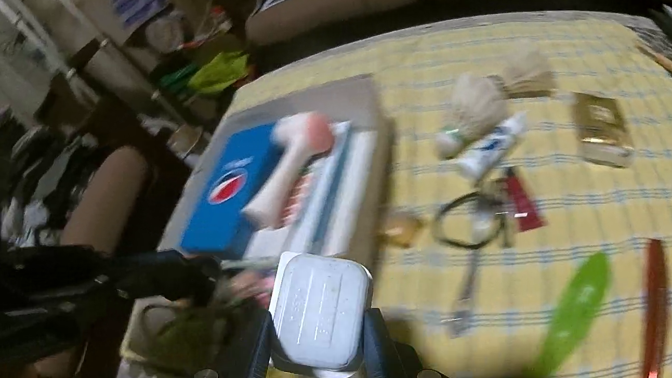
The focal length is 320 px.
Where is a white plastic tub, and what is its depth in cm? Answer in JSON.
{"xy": [320, 310], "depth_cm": 11.3}
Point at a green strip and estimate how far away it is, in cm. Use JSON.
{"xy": [572, 304], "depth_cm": 16.5}
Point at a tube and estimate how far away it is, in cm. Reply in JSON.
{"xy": [491, 148], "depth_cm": 23.8}
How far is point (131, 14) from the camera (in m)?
1.26
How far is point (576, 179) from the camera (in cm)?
20.3
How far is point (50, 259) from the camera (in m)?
0.14
